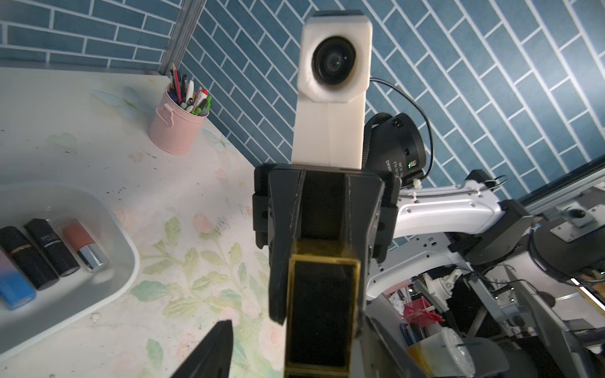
depth of pixel (100, 183): 36.2cm
pixel (257, 160) z-depth: 74.8cm
pixel (238, 77) distance to camera: 65.5cm
pixel (228, 159)–pixel (537, 194) distance: 86.4cm
pixel (154, 320)–pixel (241, 28) distance: 68.9cm
distance camera to pixel (537, 194): 56.8cm
range pixel (257, 160) to pixel (100, 183): 44.6cm
pixel (241, 28) range from camera: 60.0cm
